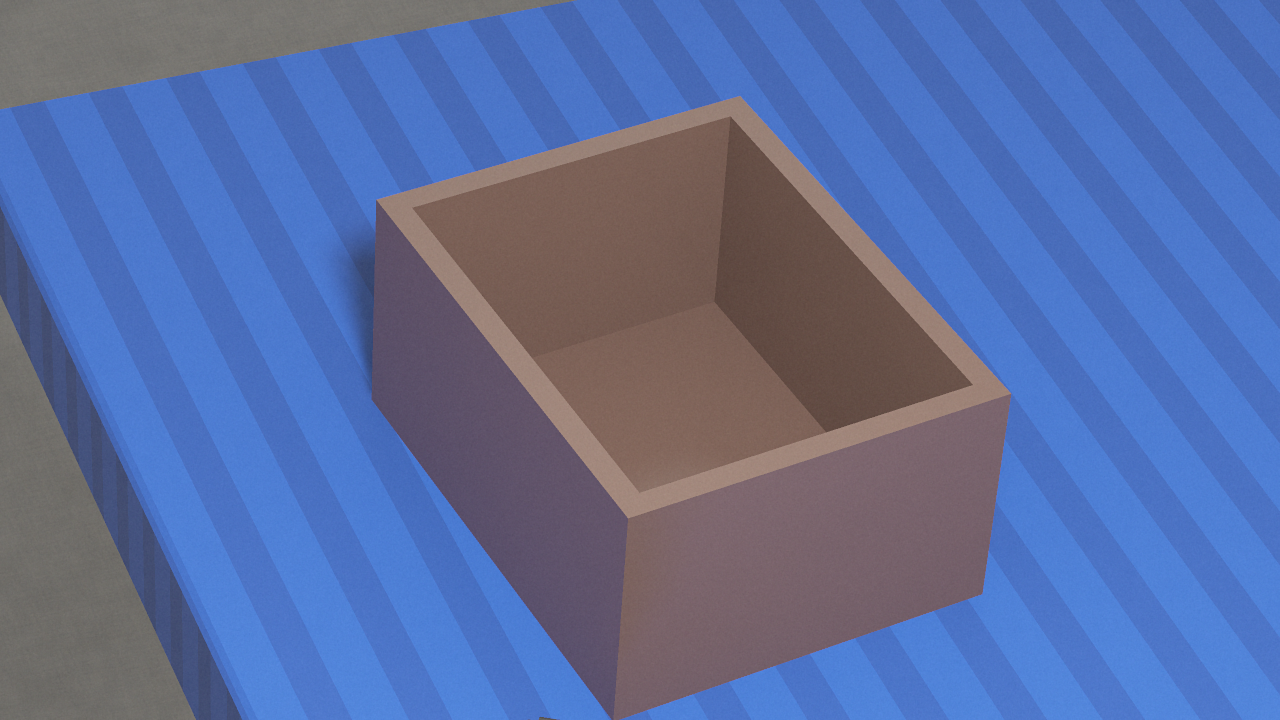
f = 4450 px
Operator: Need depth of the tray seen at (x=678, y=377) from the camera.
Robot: 876 millimetres
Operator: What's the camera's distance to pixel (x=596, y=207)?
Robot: 862 millimetres
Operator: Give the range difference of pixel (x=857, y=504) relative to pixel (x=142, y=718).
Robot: -1154 millimetres
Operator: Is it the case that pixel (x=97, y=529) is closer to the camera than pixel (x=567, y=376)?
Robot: no
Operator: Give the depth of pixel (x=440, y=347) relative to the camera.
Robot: 830 millimetres
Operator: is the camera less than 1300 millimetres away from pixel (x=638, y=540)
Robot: yes
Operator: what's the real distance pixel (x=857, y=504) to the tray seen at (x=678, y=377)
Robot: 83 millimetres
